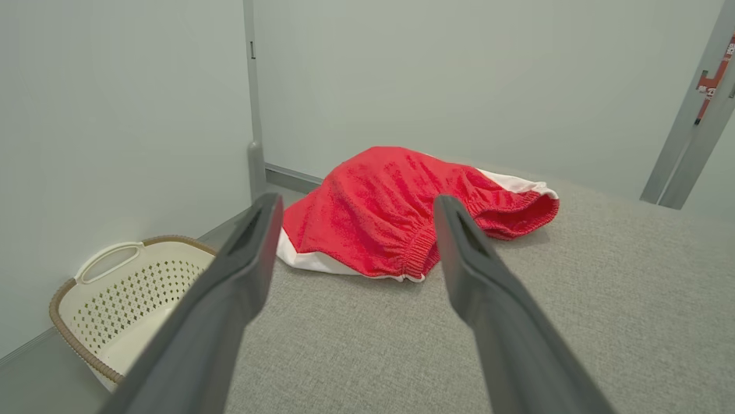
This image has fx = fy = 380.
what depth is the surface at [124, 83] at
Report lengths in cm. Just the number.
54.8
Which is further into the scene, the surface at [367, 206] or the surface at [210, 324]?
surface at [367, 206]
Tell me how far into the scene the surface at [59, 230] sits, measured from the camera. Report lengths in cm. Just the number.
52.5
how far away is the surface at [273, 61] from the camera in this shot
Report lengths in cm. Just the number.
98.3
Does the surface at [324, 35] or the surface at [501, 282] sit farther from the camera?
surface at [324, 35]
